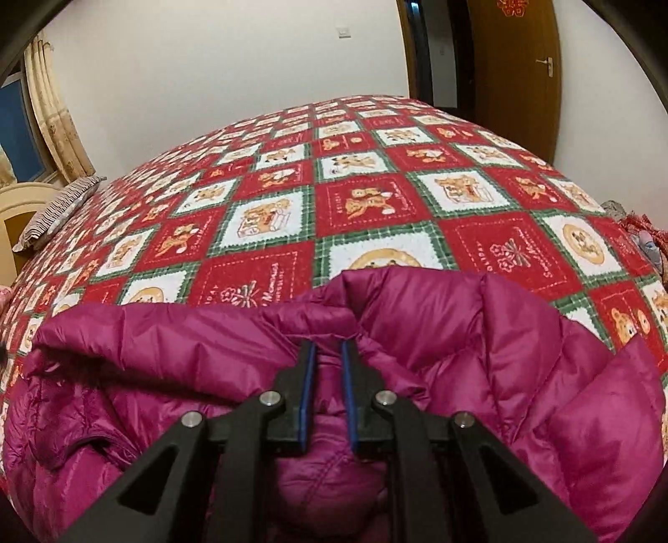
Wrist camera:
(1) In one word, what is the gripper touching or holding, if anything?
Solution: Jacket
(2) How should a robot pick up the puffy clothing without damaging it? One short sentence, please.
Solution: Pinch a thick fold gently and lift slowly so the thin fabric doesn't snag or tear.
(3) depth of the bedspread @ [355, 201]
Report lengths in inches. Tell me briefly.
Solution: About 8.6 inches from the camera.
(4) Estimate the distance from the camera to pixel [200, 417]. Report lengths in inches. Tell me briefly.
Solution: Roughly 2.5 inches.
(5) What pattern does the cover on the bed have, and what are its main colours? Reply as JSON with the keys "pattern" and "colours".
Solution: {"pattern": "patchwork squares with small pictures", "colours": ["red", "white", "green"]}
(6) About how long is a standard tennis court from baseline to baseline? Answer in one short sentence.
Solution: A standard tennis court is about 23.8 metres long.
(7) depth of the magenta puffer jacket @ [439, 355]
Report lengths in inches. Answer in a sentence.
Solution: That's 4.0 inches.
